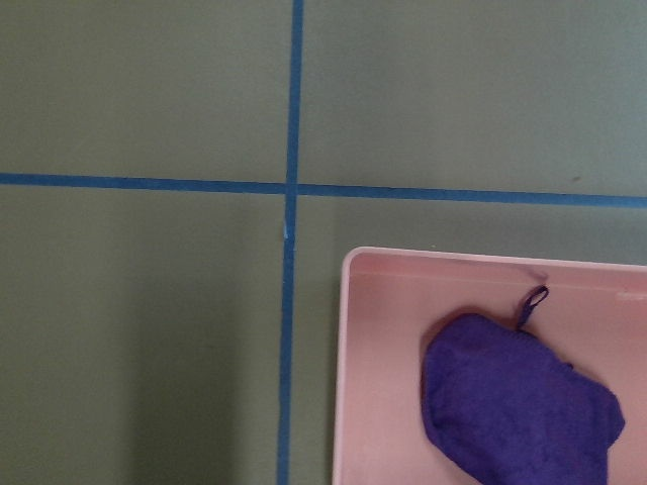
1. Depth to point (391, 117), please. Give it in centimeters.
42.1 cm
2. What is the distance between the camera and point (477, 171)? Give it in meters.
0.418 m
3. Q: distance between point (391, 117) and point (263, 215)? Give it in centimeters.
14.5 cm
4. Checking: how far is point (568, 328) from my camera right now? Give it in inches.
15.9 in
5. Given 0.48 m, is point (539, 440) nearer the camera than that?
yes
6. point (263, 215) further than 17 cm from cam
yes
